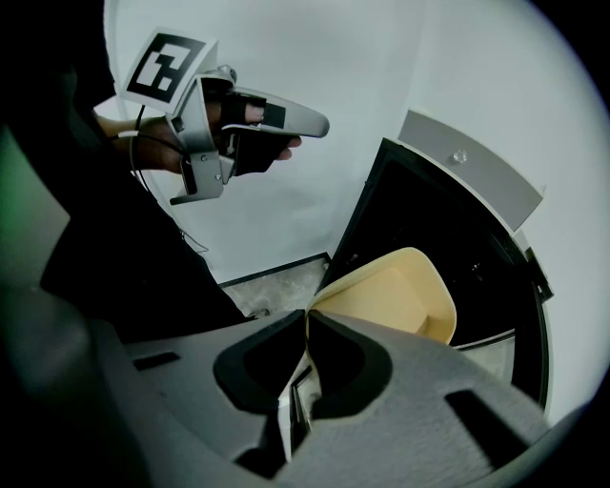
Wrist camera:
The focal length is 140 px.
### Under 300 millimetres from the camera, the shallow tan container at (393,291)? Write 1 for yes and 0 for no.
1

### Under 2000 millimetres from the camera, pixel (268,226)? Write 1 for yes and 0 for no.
1

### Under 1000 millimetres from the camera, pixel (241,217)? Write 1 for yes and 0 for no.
1

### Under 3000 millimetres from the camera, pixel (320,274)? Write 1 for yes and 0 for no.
1

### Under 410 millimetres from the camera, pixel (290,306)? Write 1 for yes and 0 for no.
0

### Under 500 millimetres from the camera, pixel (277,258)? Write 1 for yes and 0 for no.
0

